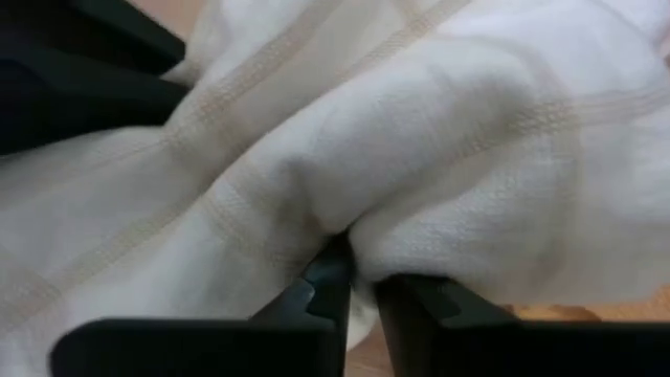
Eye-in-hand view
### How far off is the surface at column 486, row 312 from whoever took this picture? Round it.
The z-distance from the camera to the surface at column 486, row 312 is 0.06 meters.

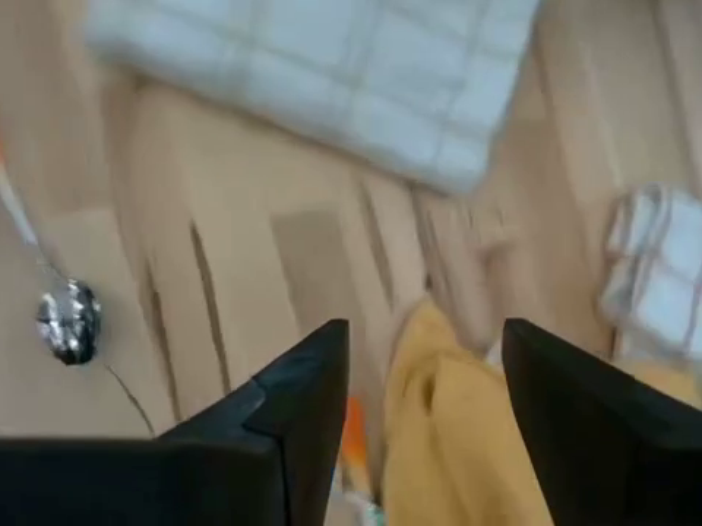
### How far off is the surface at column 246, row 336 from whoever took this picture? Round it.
The z-distance from the camera to the surface at column 246, row 336 is 0.31 meters.

